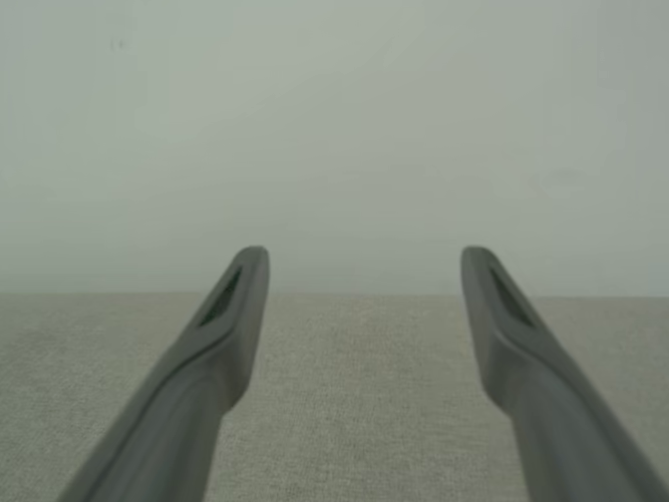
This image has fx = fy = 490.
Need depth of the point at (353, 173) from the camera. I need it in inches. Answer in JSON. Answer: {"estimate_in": 24.7}
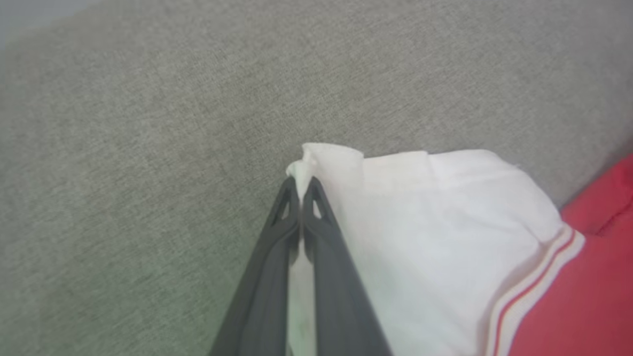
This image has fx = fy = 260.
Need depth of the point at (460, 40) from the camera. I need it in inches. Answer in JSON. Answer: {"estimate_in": 6.0}
